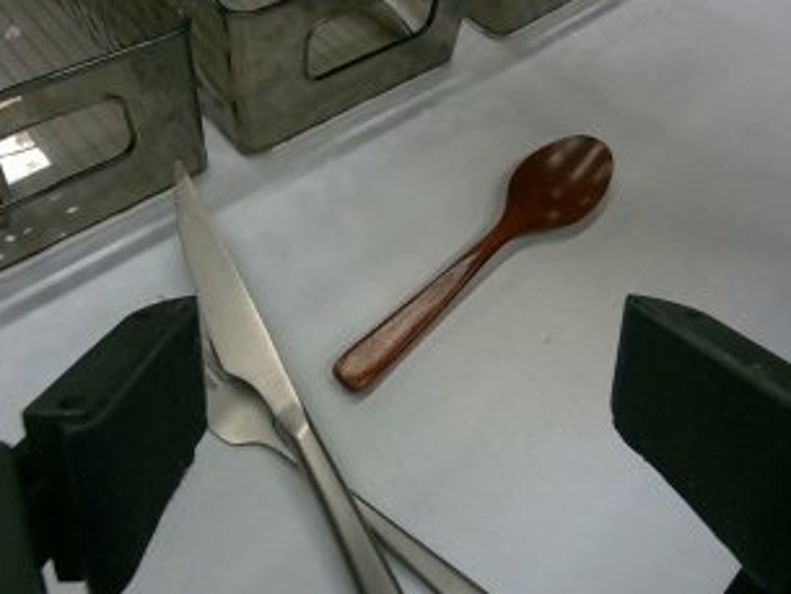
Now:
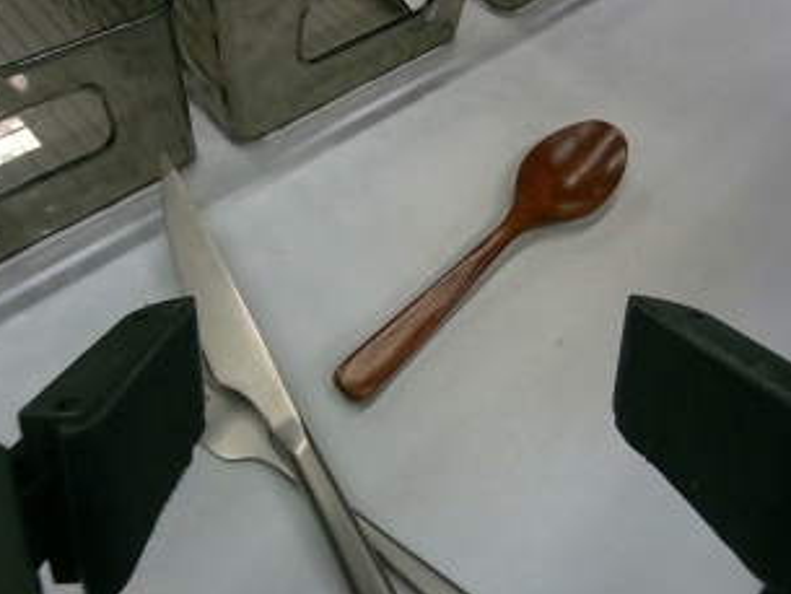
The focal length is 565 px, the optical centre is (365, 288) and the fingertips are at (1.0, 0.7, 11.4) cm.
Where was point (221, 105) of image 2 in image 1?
[231, 118]
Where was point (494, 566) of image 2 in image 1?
[482, 547]
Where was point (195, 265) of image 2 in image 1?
[206, 265]
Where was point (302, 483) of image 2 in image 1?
[303, 466]
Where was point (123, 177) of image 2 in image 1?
[138, 184]
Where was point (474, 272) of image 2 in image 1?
[466, 274]
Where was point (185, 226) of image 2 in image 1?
[197, 229]
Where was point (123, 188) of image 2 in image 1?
[138, 193]
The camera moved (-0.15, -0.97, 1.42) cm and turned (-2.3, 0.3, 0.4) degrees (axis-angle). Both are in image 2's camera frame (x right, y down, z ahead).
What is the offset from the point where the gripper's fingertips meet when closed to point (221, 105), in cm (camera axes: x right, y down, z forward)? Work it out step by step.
Same point in image 1: (231, 118)
Lens distortion: small
Without the rotation = (231, 118) rotated by (2.3, -0.3, -0.4) degrees = (225, 94)
Shift in y = 94 − 105 = -11 px
Pixels from centre = 94 − 288 = -194 px
Depth = (focal length × move down − pixels from centre × move ahead) / shift = (565 × (-0.97) − (-194) × 1.42) / (-11) = (-548.05 − (-275.48)) / (-11) = -272.57 / (-11) = 24.8 cm
Right of the camera = (x − centre x) × depth / focal length = (221 − 365) × 24.8 / 565 = -6.3 cm
Down from the camera = (y − centre y) × depth / focal length = (105 − 288) × 24.8 / 565 = -8.0 cm
From the fingertips = (right, down, depth) − fingertips = (-6.3, -8.0, 24.8) − (1.0, 0.7, 11.4) = (-7.3, -8.7, 13.4) cm
If I closed now, would that point be between the fingertips? no
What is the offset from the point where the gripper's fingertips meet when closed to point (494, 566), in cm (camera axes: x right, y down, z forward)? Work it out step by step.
Same point in image 1: (482, 547)
Lens distortion: small
Without the rotation = (482, 547) rotated by (2.3, -0.3, -0.4) degrees = (479, 519)
Shift in y = 519 − 566 = -47 px
Pixels from centre = 519 − 288 = 231 px
Depth = (focal length × move down − pixels from centre × move ahead) / shift = (565 × (-0.97) − 231 × 1.42) / (-47) = (-548.05 − 328.02) / (-47) = -876.07 / (-47) = 18.6 cm
Right of the camera = (x − centre x) × depth / focal length = (494 − 365) × 18.6 / 565 = 4.2 cm
Down from the camera = (y − centre y) × depth / focal length = (566 − 288) × 18.6 / 565 = 9.2 cm
From the fingertips = (right, down, depth) − fingertips = (4.2, 9.2, 18.6) − (1.0, 0.7, 11.4) = (3.2, 8.5, 7.2) cm
If I closed now, would that point be between the fingertips? no
